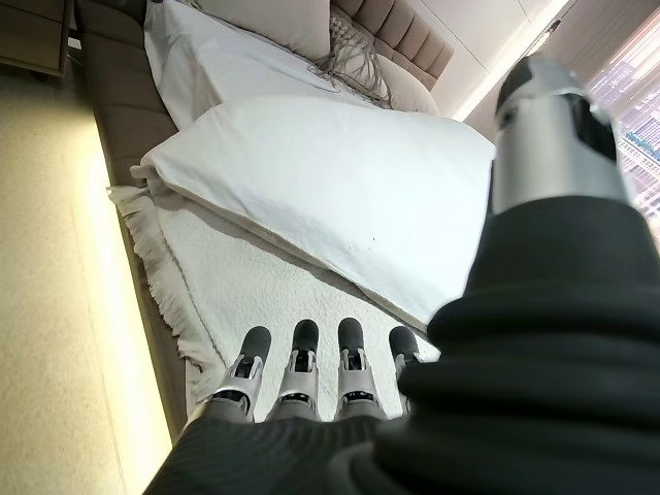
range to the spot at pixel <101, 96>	824 millimeters.
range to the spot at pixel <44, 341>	598 millimeters.
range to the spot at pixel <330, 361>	406 millimeters.
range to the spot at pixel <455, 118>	3008 millimeters.
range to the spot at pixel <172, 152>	560 millimeters.
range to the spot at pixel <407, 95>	1763 millimeters.
